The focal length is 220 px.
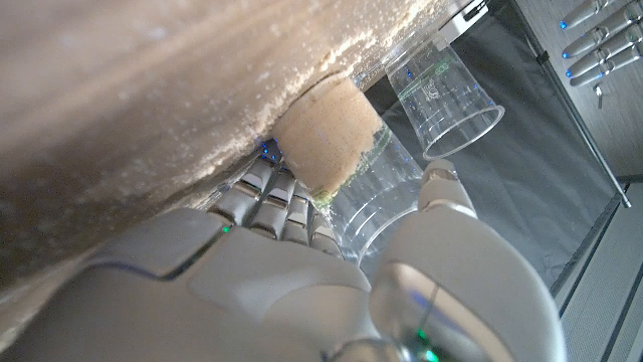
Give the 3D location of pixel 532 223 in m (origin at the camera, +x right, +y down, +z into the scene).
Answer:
(0.652, 0.101, 0.702)

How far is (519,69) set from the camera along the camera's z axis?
0.71 metres

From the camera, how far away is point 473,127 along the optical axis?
23.4cm

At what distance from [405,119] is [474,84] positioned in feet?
1.19

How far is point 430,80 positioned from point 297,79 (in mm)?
202

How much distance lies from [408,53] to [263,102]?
0.744 feet

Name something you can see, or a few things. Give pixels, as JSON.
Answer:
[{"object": "sugar cup", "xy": [368, 185]}]

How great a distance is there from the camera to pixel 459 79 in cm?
23.9

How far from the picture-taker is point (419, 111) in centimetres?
26.4

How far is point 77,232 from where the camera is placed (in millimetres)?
68

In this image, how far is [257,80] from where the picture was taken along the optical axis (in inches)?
2.75

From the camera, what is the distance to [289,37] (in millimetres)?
62

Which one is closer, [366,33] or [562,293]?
[366,33]

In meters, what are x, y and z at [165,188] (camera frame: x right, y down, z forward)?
(-0.065, 0.000, 0.091)

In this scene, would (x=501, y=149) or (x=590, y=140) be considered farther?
(x=590, y=140)

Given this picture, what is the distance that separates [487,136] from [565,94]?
35.6 centimetres

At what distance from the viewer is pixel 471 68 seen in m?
0.67

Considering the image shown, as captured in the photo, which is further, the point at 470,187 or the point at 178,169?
the point at 470,187
